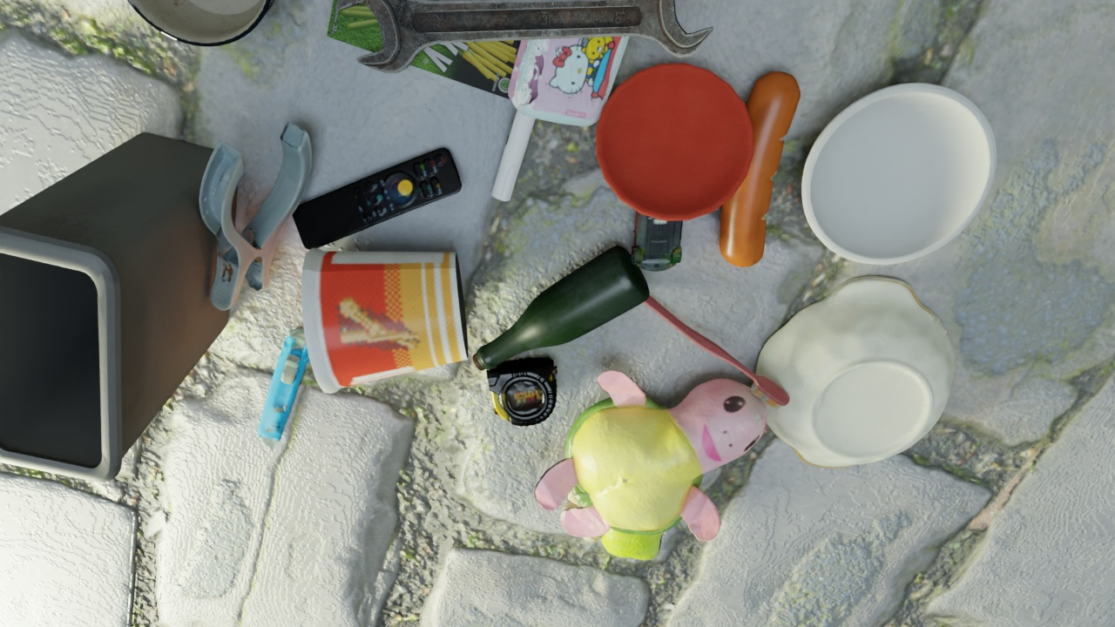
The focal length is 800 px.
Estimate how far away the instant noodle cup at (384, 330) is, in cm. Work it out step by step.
Edges: (302, 318), (465, 319)
True size ≈ 14.1 cm
Apparent size = √((465 − 302)² + (319 − 318)²) = 163 px
Depth = focal length × true size ÷ apparent size = 800 × 14.1 ÷ 163 = 69.2 cm
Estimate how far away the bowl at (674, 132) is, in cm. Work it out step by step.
Edges: (595, 142), (753, 142)
True size ≈ 12.4 cm
Apparent size = 753 − 595 = 158 px
Depth = focal length × true size ÷ apparent size = 800 × 12.4 ÷ 158 = 62.8 cm
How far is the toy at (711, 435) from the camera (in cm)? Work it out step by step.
Edges: (535, 496), (765, 406)
True size ≈ 23.9 cm
Apparent size = √((765 − 535)² + (496 − 406)²) = 247 px
Depth = focal length × true size ÷ apparent size = 800 × 23.9 ÷ 247 = 77.4 cm
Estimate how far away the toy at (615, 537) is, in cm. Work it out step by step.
Edges: (566, 504), (659, 551)
True size ≈ 10.9 cm
Apparent size = √((659 − 566)² + (551 − 504)²) = 104 px
Depth = focal length × true size ÷ apparent size = 800 × 10.9 ÷ 104 = 83.8 cm
